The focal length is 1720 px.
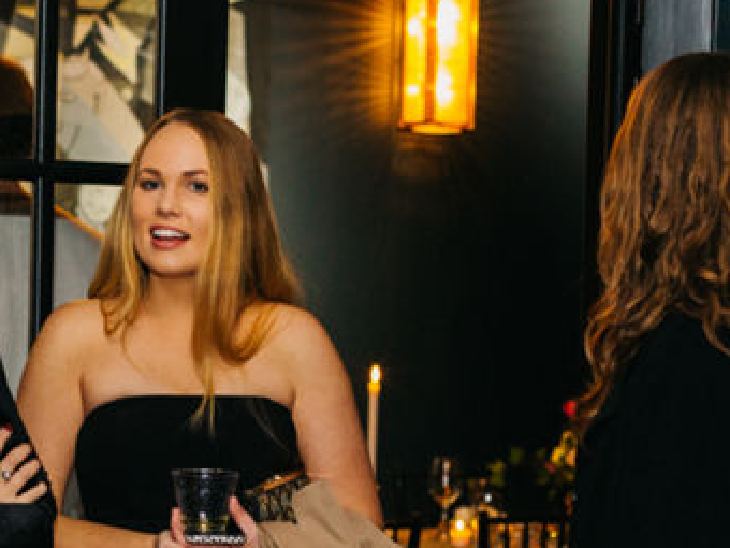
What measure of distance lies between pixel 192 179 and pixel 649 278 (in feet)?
2.61

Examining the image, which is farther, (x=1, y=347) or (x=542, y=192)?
(x=542, y=192)

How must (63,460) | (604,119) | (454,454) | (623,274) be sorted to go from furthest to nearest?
1. (454,454)
2. (604,119)
3. (63,460)
4. (623,274)

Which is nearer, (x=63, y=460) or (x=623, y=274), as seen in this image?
(x=623, y=274)

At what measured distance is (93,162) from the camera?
309cm

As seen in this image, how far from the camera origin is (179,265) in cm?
268

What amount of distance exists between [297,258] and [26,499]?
4.01 m

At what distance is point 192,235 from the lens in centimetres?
269

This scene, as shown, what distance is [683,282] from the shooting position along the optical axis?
7.26 ft

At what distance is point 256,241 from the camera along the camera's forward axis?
273 centimetres

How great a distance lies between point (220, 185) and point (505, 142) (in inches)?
156

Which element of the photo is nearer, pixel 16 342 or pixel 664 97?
pixel 664 97

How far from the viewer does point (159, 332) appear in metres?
2.70

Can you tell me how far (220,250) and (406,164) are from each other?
386 centimetres

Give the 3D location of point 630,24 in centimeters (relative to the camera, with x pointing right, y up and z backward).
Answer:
(54, 51, -363)

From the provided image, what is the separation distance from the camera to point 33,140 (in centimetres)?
302

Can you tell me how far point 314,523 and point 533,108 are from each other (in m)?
4.34

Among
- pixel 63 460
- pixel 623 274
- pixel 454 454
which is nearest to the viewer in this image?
pixel 623 274

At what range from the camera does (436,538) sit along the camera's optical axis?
4870 millimetres

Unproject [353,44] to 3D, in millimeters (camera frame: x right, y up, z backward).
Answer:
(-47, 854, -6504)

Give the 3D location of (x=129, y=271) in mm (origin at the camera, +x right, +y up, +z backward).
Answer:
(-375, 4, -2739)

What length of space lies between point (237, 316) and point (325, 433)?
8.9 inches

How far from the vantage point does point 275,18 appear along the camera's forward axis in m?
6.39
